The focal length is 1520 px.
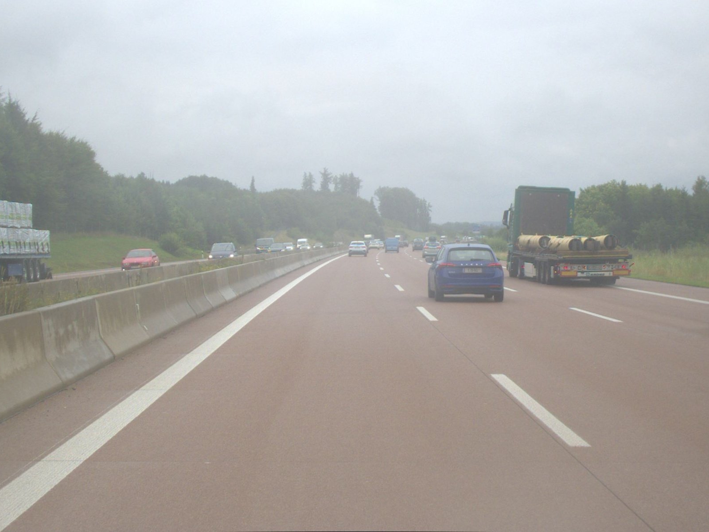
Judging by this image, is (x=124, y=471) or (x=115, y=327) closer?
(x=124, y=471)

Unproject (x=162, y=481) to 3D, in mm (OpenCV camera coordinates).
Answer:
(-1218, 1357, 9630)

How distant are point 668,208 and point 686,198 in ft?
2.28

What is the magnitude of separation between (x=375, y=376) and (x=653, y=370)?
347cm

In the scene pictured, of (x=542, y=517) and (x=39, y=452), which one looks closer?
(x=542, y=517)

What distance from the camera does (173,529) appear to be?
8.13 m

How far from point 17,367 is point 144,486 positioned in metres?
4.59

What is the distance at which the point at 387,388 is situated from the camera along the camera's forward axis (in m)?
16.1

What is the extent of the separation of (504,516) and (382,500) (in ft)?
2.74

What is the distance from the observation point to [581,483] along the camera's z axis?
9618mm

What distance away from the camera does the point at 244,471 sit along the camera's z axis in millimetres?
9952

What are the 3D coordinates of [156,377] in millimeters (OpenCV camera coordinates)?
(-2198, 1234, 16842)

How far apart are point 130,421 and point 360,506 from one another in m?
4.54

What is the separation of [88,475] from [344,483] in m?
1.67

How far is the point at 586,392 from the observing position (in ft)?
51.7

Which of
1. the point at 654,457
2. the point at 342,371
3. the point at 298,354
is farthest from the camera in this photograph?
the point at 298,354

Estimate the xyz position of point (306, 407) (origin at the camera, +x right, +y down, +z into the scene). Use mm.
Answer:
(-448, 1304, 14123)

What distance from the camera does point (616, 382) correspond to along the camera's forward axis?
1666 centimetres

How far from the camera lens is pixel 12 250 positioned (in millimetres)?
65525

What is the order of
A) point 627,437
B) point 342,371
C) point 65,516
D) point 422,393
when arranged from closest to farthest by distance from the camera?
point 65,516 < point 627,437 < point 422,393 < point 342,371

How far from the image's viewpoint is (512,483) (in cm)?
968

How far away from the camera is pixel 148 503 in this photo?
8.85 metres
